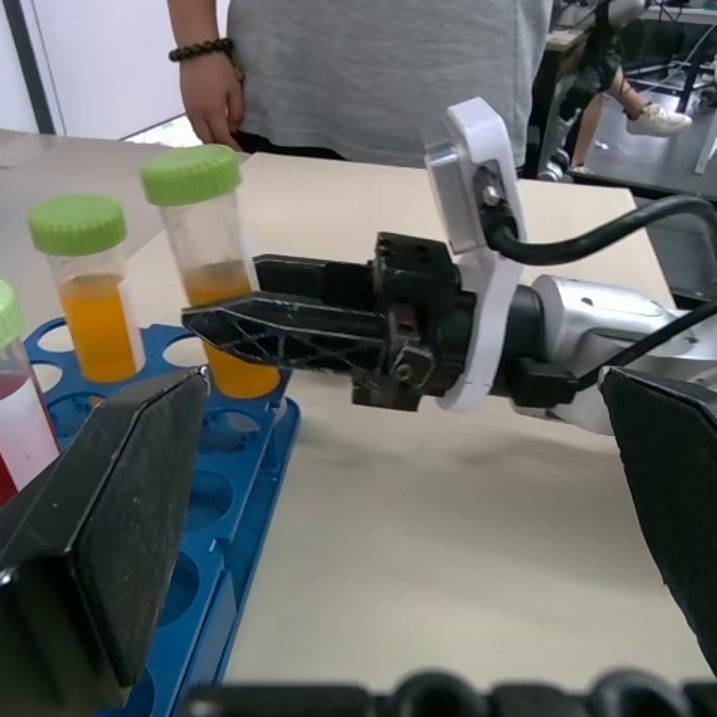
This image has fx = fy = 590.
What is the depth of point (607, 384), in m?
0.103
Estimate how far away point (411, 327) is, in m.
0.219
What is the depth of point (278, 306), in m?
0.217
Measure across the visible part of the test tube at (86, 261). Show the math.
Physical span ≈ 7.8 cm
Opposite edges: (70, 196), (116, 380)
Span in the image = √((116 − 70)² + (380 − 196)²) = 190 px
